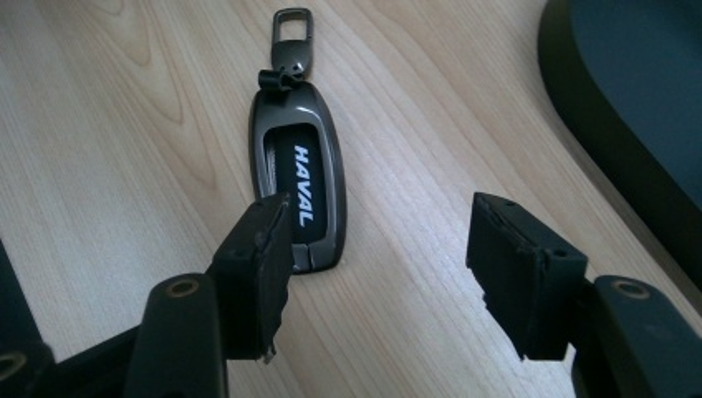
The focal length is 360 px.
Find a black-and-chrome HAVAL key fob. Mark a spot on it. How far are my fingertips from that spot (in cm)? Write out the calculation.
Where the fingertips would meet: at (378, 219), depth ≈ 11.2 cm
Black-and-chrome HAVAL key fob: at (293, 143), depth ≈ 16.6 cm
Forward = object depth − fingertip depth = 16.6 − 11.2 = 5.4 cm
Right of the fingertips ≈ -3.5 cm
Down from the fingertips ≈ -3.2 cm
Total distance = √(forward² + right² + down²) = √(5.4² + (-3.5)² + (-3.2)²) = 7.2 cm
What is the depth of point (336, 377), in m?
0.157
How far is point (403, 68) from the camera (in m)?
0.188
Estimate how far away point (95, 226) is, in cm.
17.2
